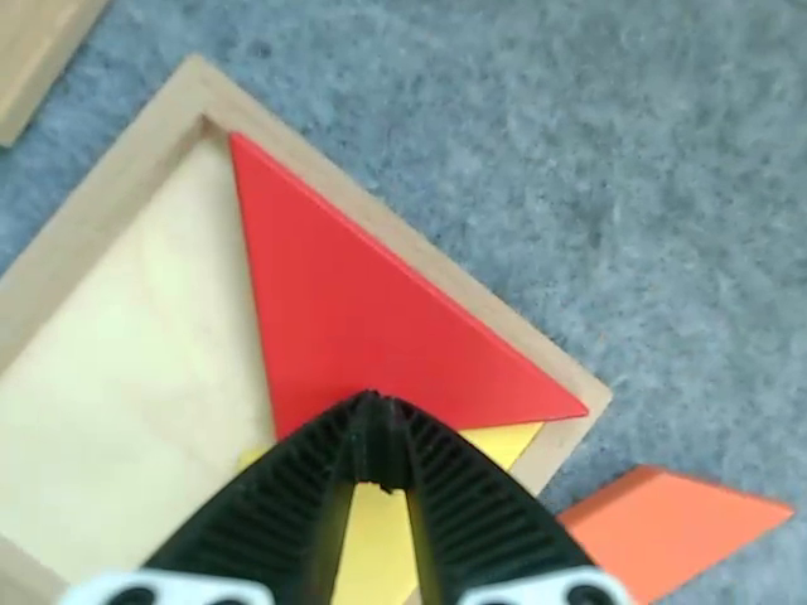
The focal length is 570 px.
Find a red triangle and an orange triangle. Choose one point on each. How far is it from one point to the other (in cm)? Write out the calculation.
Red triangle: at (351, 320), depth ≈ 11.9 cm
Orange triangle: at (660, 526), depth ≈ 13.1 cm
Difference in the image plane ≈ 8.4 cm
Depth difference = 13.1 - 11.9 = 1.2 cm
Distance = √(difference in the image plane² + depth difference²) = √(8.4² + 1.2²) = 8.5 cm
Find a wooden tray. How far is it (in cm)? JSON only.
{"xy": [133, 391], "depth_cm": 12.9}
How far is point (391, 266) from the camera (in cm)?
11.8
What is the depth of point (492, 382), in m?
0.12
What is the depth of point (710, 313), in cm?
14.0
